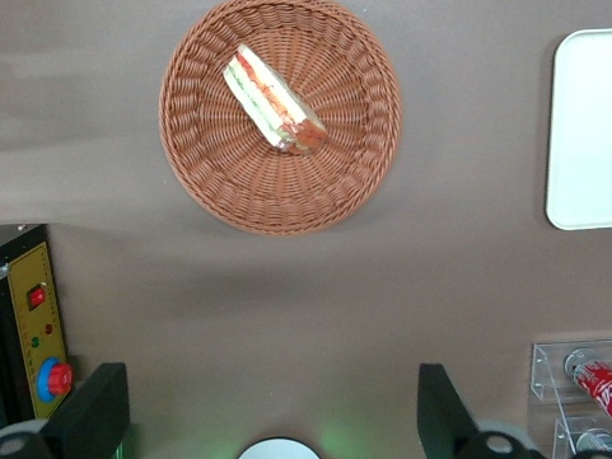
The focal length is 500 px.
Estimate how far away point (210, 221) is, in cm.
68.2
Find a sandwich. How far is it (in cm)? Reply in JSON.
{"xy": [272, 101], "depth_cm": 54.0}
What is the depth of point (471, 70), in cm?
63.9
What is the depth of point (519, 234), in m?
0.697
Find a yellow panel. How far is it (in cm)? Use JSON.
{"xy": [31, 322], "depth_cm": 61.9}
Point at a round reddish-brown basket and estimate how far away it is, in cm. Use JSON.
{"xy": [199, 162], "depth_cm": 64.0}
